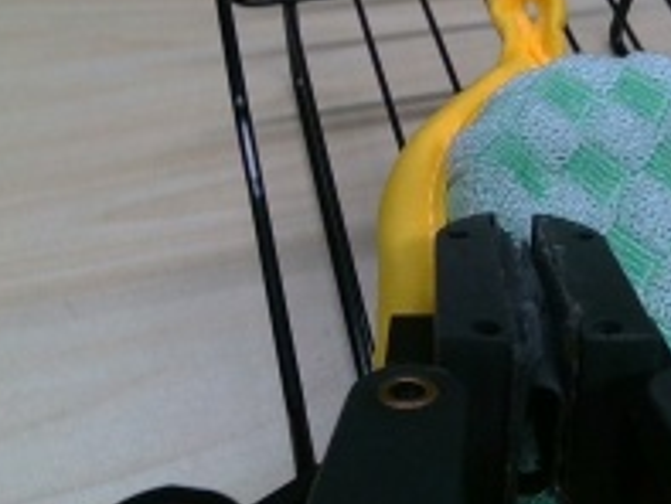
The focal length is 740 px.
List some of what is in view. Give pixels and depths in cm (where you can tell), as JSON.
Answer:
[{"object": "black wire rack", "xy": [253, 199]}, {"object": "yellow dish", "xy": [410, 219], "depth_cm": 13.0}]

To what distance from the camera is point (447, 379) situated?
74 millimetres

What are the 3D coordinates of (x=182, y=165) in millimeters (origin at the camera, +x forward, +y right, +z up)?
(213, -41, 24)

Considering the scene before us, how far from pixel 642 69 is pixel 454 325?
0.103m

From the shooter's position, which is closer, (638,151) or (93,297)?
(638,151)

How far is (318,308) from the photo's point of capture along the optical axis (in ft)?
0.616

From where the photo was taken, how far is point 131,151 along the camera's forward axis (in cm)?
21.7

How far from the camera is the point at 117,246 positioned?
0.200 meters

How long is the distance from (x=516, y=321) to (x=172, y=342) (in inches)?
4.55

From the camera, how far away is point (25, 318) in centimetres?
19.1

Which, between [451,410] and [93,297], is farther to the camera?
[93,297]

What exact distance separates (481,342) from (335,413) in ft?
0.329

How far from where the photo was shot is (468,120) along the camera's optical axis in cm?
15.1

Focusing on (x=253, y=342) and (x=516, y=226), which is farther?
(x=253, y=342)

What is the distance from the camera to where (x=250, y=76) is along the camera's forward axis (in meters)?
0.230

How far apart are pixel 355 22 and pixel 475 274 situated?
169mm

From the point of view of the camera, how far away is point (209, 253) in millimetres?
198

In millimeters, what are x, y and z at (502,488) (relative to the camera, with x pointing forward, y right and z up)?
(80, 18, -26)
